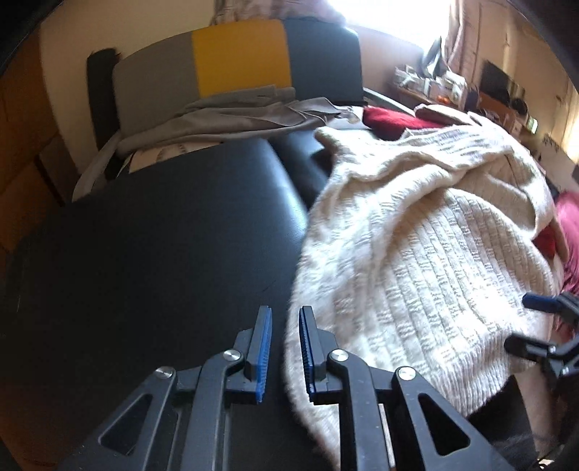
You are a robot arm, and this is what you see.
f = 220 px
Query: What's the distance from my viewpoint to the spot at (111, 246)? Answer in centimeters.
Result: ~25.3 centimeters
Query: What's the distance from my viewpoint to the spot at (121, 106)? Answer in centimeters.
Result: ~58.4 centimeters
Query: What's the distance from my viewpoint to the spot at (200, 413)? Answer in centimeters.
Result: ~4.9 centimeters
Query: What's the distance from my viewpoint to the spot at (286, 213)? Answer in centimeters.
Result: ~27.5 centimeters
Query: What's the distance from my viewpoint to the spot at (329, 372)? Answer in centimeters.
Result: ~7.6 centimeters
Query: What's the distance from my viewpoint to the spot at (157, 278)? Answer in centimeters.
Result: ~21.9 centimeters
